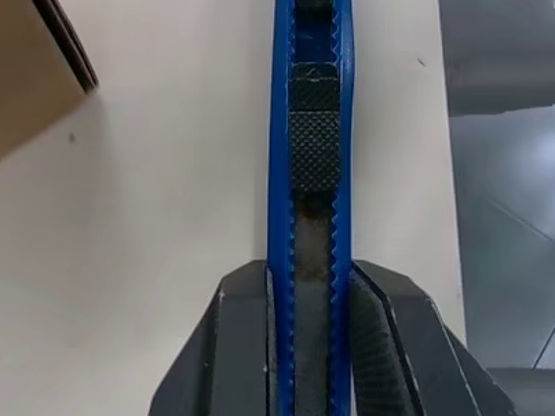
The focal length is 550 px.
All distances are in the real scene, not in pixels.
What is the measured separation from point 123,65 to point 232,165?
1.21 inches

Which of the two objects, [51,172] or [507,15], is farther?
[507,15]

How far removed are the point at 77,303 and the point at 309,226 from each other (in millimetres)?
47

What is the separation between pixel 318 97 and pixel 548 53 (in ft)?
0.699

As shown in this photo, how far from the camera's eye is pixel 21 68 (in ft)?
0.279

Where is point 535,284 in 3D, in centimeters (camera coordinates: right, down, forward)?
(38.6, 11.5, 81.4)

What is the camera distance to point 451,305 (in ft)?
0.347

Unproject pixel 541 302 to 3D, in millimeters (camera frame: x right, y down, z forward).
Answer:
(398, 142, 815)

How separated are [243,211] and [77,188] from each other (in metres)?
0.033

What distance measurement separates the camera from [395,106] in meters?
0.112

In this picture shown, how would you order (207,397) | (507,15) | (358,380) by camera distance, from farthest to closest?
(507,15) → (358,380) → (207,397)

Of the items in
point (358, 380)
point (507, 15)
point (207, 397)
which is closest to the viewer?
point (207, 397)

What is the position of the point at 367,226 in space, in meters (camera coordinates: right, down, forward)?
(0.017, 0.004, 0.107)

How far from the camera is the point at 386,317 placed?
74 millimetres

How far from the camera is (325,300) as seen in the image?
9.7 cm

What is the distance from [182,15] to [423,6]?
0.051 meters

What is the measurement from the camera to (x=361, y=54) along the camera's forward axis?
0.114 meters

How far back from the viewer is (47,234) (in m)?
0.105

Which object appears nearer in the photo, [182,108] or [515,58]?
[182,108]

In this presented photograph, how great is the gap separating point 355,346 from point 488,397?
27 mm

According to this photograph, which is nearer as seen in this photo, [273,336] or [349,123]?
[273,336]

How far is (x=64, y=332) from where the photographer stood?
10.2 cm

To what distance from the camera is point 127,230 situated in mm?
105
